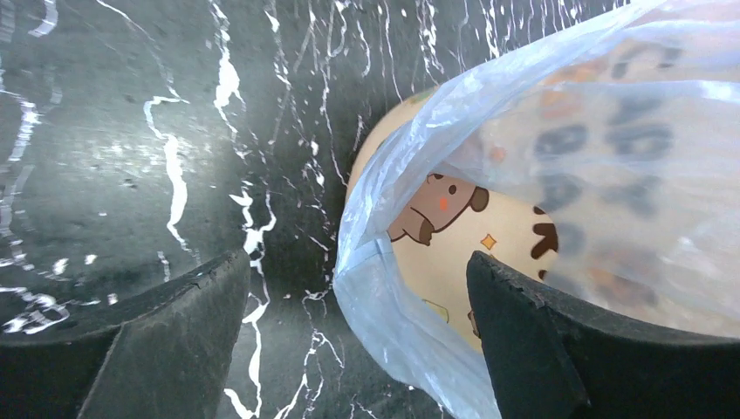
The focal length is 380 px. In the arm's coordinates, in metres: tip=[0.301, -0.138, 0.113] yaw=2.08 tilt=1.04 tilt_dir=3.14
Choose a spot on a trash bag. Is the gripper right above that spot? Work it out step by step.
Trash bag: at (586, 126)
Spot straight below the gripper: (344, 255)
Gap right in the image ≈ 0.051 m
Gap up in the image ≈ 0.049 m
Image right, in the arm's axes = (cos(yaw), sin(yaw)) = (cos(2.08), sin(2.08)) = (-0.487, 0.873)
Image up, in the arm's axes = (-sin(yaw), cos(yaw)) = (-0.873, -0.487)
Move = gap right × image right + gap up × image up = 0.051 × (-0.487, 0.873) + 0.049 × (-0.873, -0.487) = (-0.068, 0.021) m
Target = tip + move = (0.301, -0.138) + (-0.068, 0.021) = (0.233, -0.117) m
Length of the move = √((-0.068)² + 0.021²) = 0.071 m
Lined up (within 0.02 m)? 0.071 ≥ 0.02, so no
